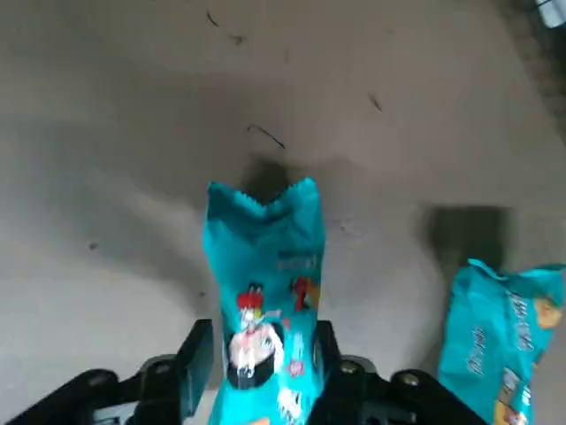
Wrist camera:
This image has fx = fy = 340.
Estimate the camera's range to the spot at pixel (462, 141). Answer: 187 mm
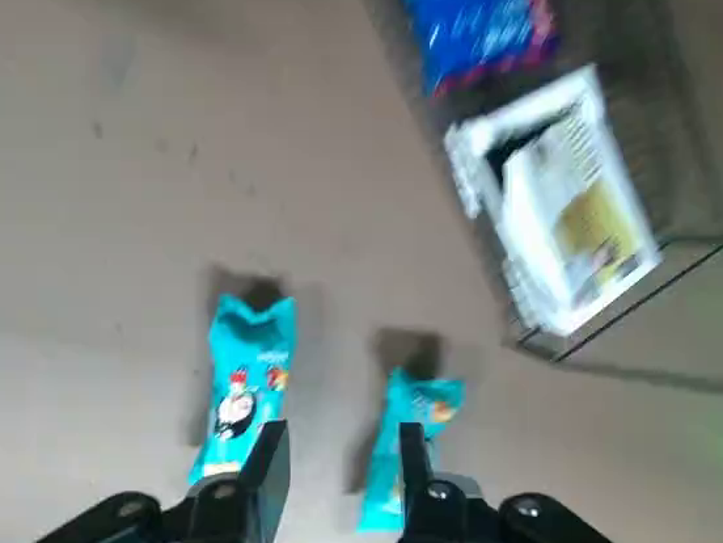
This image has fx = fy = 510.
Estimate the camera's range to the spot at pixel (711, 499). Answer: 480 mm
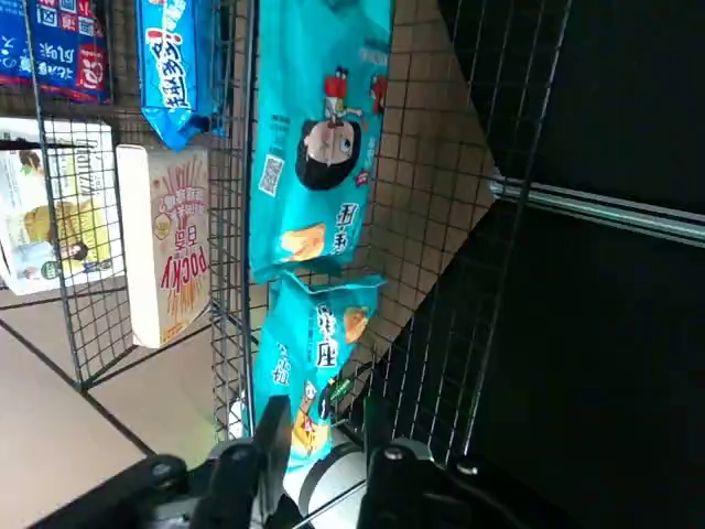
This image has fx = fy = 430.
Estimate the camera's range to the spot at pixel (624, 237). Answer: 759 mm
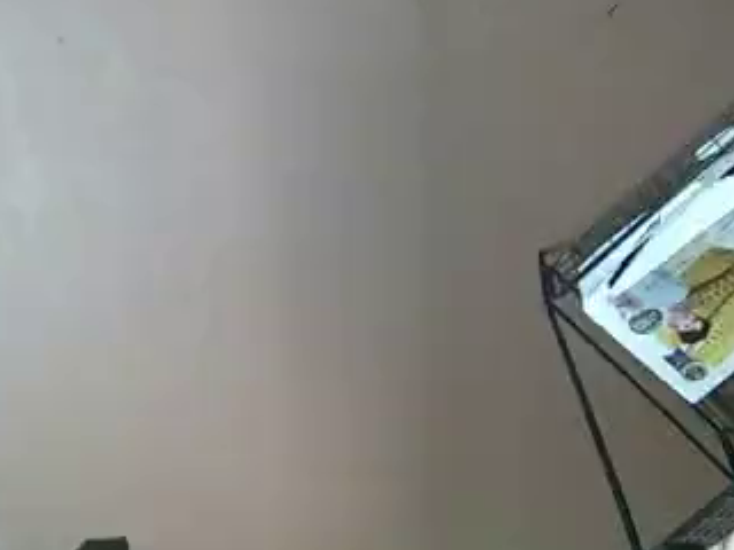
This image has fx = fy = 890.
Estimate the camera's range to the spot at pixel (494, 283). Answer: 547 mm
